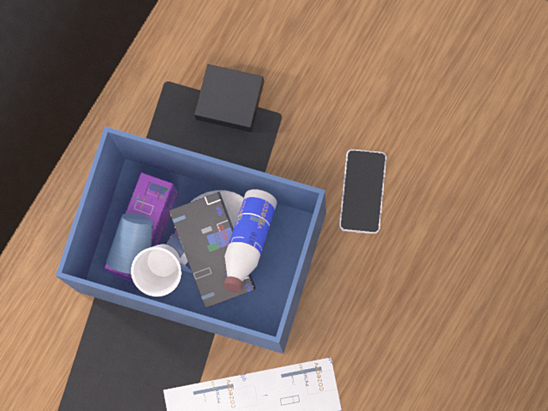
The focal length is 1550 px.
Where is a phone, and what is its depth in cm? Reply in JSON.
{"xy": [362, 191], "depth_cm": 273.3}
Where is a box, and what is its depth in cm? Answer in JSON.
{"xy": [207, 246], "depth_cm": 255.8}
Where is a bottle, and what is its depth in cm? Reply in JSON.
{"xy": [248, 237], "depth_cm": 251.4}
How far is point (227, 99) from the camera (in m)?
2.738
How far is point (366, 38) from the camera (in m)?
2.790
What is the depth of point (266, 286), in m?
2.715
